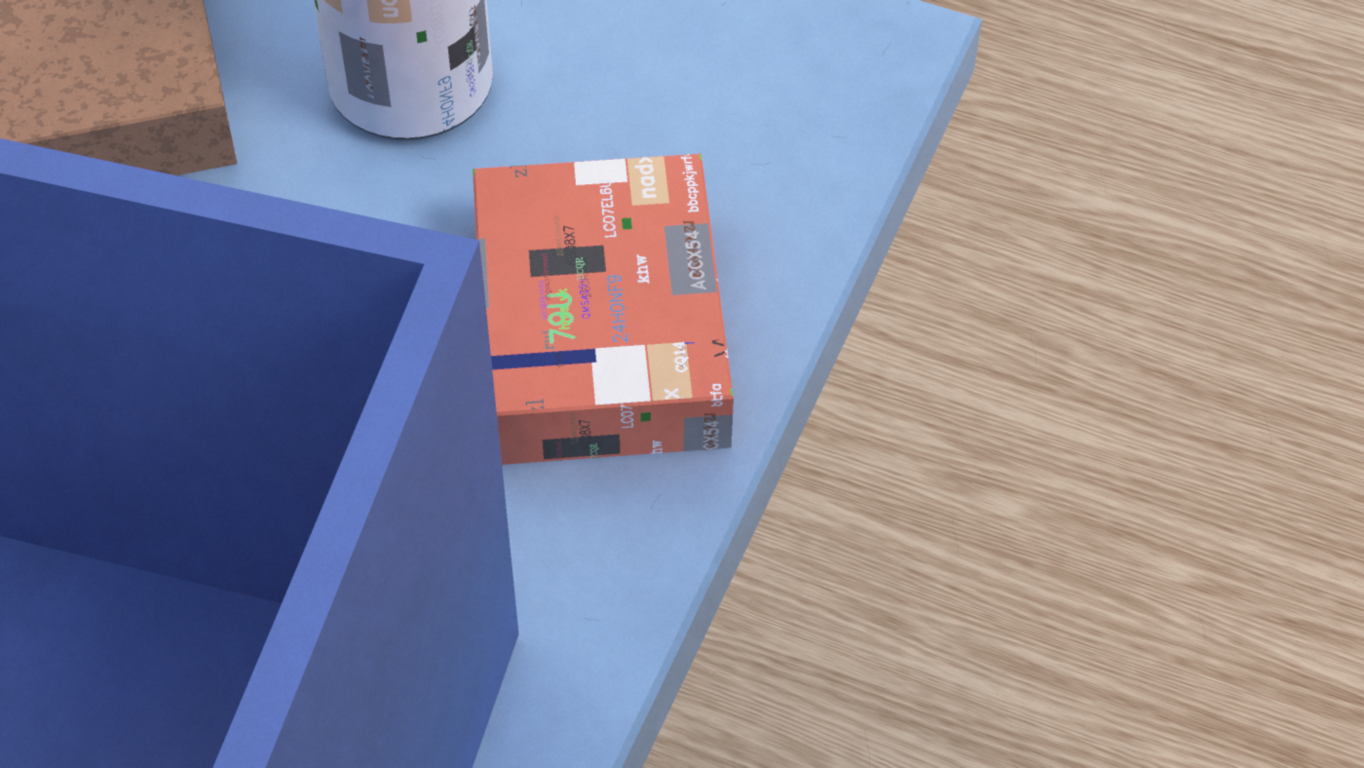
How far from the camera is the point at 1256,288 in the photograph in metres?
1.66

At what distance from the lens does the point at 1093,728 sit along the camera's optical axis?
57.37 inches

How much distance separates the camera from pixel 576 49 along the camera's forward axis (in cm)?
75.9

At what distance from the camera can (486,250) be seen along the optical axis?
2.217 feet

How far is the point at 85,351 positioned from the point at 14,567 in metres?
0.11

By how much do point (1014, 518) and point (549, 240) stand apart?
918mm

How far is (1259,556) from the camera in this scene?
1.53 m

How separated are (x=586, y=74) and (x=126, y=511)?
0.23 meters

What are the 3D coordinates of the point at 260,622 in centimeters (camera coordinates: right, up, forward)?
(-11.5, -6.5, 62.8)

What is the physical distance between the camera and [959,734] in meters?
1.45

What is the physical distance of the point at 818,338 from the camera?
0.69 metres

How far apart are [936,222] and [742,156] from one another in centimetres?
98.0

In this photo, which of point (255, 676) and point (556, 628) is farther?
point (556, 628)

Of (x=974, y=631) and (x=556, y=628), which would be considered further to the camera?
(x=974, y=631)

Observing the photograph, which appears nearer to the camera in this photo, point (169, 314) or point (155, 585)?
point (169, 314)

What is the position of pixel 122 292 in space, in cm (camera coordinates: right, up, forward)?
(-12.8, 2.1, 52.7)

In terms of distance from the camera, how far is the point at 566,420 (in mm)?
648
